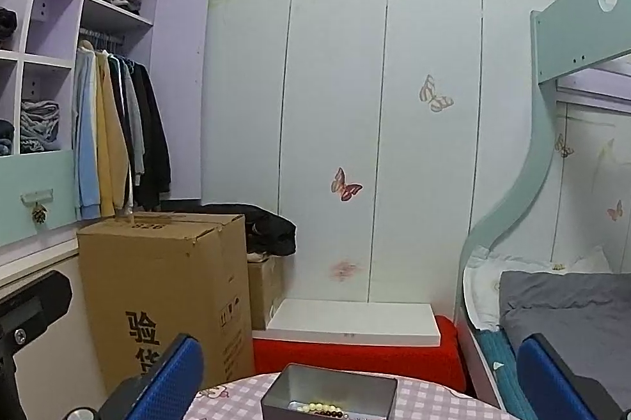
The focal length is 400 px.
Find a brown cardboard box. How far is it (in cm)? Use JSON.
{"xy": [265, 275], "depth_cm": 137.8}
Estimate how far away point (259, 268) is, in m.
1.329
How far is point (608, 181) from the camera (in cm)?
150.0
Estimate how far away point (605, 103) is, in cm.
141.8
